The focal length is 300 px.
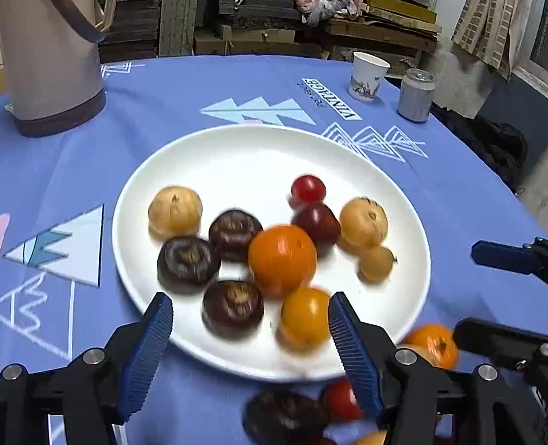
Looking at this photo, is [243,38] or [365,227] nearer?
[365,227]

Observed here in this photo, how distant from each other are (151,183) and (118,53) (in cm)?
124.4

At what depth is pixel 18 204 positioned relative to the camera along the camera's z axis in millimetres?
232

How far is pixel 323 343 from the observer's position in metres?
0.169

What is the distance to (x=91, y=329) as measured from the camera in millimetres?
172

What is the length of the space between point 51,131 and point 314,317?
1.351ft

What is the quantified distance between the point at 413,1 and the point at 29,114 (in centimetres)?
186.3

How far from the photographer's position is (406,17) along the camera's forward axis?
119.1 cm

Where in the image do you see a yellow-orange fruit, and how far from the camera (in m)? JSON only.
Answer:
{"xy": [305, 317], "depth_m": 0.165}

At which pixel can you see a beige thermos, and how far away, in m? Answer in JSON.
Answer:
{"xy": [50, 35], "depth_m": 0.238}

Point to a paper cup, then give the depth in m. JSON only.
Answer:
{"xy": [367, 75], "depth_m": 0.489}

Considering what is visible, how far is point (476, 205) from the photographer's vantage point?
0.352 m

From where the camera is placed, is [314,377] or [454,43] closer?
[314,377]

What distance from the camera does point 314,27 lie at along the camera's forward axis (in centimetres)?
117.8

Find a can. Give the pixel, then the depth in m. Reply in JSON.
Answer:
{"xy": [417, 93], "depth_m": 0.460}

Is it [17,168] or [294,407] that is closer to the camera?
[294,407]

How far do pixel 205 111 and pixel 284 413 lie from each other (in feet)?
1.266

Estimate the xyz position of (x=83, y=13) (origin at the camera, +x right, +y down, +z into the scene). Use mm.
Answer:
(-242, -275, 261)

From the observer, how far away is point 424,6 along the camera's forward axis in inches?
49.67

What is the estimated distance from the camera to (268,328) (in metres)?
0.193

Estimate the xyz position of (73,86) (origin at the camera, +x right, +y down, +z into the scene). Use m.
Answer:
(-0.269, -0.186, 0.310)
